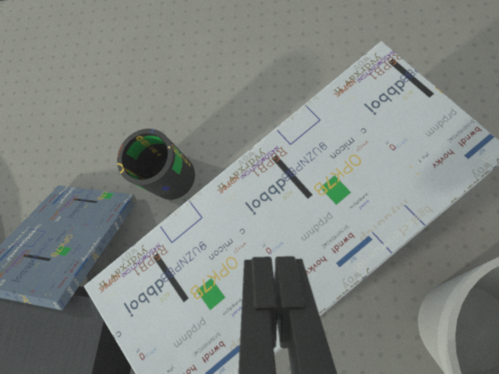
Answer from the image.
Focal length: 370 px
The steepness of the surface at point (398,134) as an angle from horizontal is 0°.
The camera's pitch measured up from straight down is 18°.
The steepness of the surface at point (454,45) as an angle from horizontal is 0°.
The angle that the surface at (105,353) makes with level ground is 90°.
